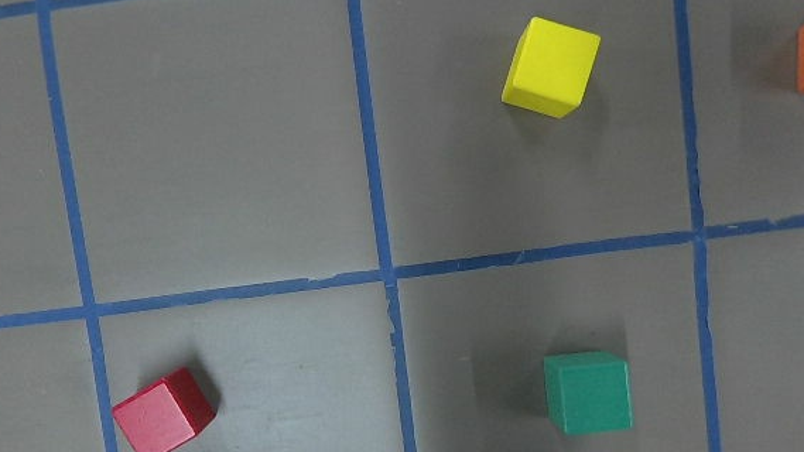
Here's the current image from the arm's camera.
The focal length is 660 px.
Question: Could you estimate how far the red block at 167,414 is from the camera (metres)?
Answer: It's about 0.472 metres away.

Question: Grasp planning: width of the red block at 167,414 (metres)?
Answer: Just about 0.062 metres.

